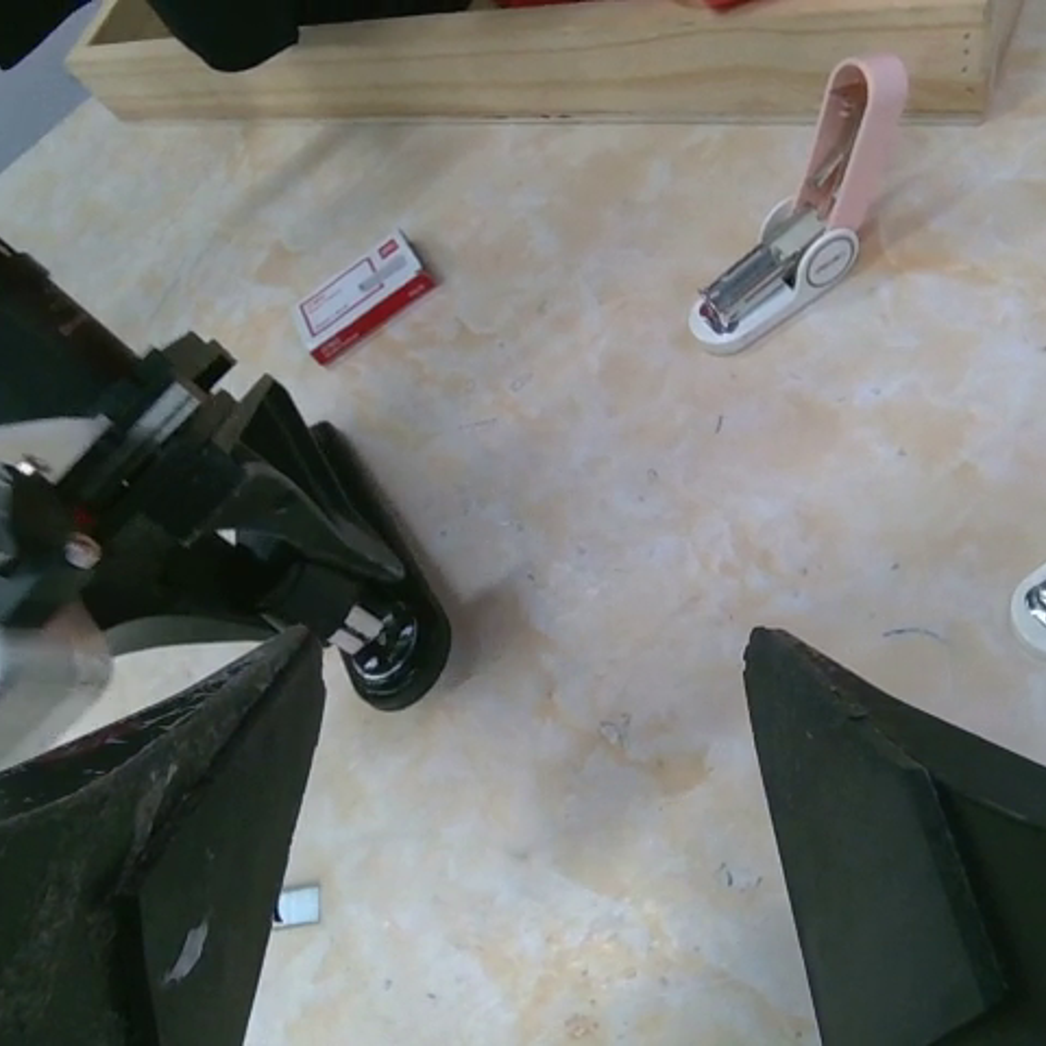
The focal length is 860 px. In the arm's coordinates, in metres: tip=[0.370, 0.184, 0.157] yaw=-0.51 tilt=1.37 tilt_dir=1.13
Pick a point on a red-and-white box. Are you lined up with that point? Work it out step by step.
Red-and-white box: pixel (391, 277)
Going straight down, the gripper lands at: (702, 790)
Offset right in the picture ≈ -0.126 m
Offset up in the picture ≈ 0.242 m
Picture right, in the arm's axes = (cos(yaw), sin(yaw)) = (cos(-0.51), sin(-0.51)) = (0.873, -0.488)
Picture up, in the arm's axes = (-sin(yaw), cos(yaw)) = (0.488, 0.873)
Move = offset right × picture right + offset up × picture up = -0.126 × (0.873, -0.488) + 0.242 × (0.488, 0.873) = (0.008, 0.273) m
Target = tip + move = (0.370, 0.184) + (0.008, 0.273) = (0.378, 0.457) m
Length of the move = √(0.008² + 0.273²) = 0.273 m
Lined up (within 0.02 m)? 0.273 ≥ 0.02, so no
